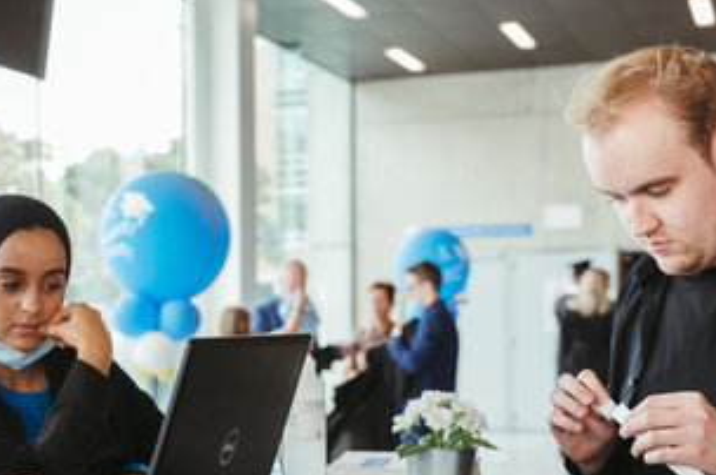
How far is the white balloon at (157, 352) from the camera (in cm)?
664.8
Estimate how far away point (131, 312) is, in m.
6.64
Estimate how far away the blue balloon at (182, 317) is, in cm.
659.0
